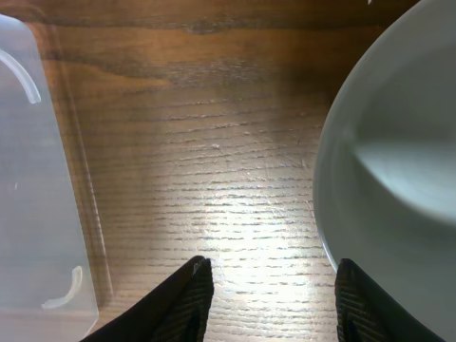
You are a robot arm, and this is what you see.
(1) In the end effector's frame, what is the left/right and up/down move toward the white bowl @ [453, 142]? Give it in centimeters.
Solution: right by 7.7; up by 2.8
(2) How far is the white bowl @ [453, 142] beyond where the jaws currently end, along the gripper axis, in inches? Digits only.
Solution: 2.0
